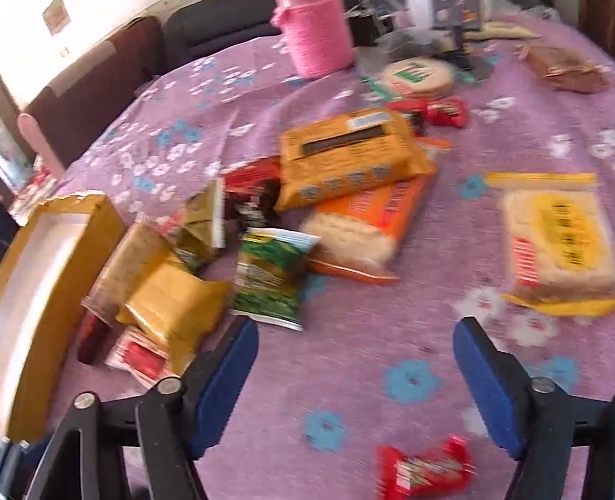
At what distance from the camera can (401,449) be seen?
0.416ft

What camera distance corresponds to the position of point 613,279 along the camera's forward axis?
0.372 feet

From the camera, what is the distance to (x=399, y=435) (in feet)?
0.431

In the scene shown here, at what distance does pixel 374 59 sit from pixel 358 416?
1.250 feet

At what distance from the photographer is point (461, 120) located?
229 mm

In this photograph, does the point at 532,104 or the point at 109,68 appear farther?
the point at 109,68

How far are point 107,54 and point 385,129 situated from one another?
1.673 metres

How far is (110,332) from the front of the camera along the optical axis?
226 mm

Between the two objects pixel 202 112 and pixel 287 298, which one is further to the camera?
pixel 202 112

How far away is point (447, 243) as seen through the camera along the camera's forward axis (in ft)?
0.597

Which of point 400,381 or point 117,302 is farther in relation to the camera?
point 117,302

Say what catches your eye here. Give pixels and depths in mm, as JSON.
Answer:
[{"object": "green pea pack", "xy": [272, 273], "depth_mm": 182}, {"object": "small red candy", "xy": [425, 472], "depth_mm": 105}, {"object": "orange cracker pack", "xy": [346, 152], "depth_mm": 201}, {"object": "pink knit-covered bottle", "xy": [312, 20], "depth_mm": 301}, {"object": "round cracker pack", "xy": [417, 75], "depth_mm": 281}, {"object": "square cracker pack", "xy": [556, 241], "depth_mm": 137}]

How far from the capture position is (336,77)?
34.4 centimetres

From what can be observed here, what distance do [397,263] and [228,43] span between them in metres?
1.523

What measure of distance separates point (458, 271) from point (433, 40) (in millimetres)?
295

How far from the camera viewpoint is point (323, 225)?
0.643 feet

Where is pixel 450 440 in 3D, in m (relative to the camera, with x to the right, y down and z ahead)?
(0.063, 0.090, 0.121)

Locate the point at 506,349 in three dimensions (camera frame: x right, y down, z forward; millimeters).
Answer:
(98, 52, 135)
